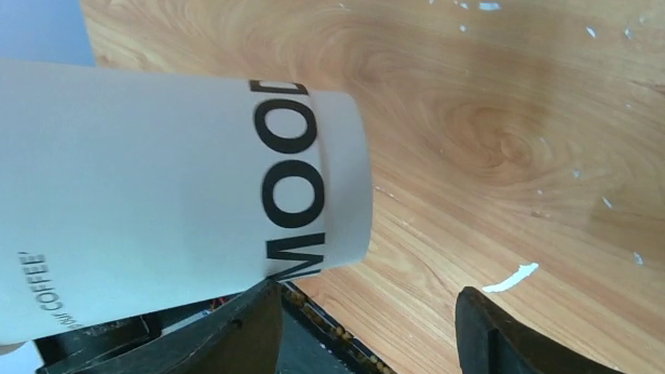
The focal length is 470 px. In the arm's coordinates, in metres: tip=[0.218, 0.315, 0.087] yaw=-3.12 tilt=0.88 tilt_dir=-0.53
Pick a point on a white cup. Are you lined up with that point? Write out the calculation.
White cup: pixel (140, 190)
Spot straight below the gripper: (495, 223)
Offset right in the picture: about -0.023 m
Offset up in the picture: about 0.043 m
Picture right, in the arm's axes = (cos(yaw), sin(yaw)) = (cos(-3.12), sin(-3.12)) = (-1.000, -0.022)
Picture up, in the arm's axes = (-sin(yaw), cos(yaw)) = (0.022, -1.000)
Move = offset right * picture right + offset up * picture up = -0.023 * (-1.000, -0.022) + 0.043 * (0.022, -1.000) = (0.024, -0.042) m
Target = tip + move = (0.218, 0.315) + (0.024, -0.042) = (0.242, 0.273) m
Distance to move = sqrt(0.024^2 + (-0.042)^2) = 0.048 m
Lined up (within 0.02 m)? 0.048 >= 0.02, so no
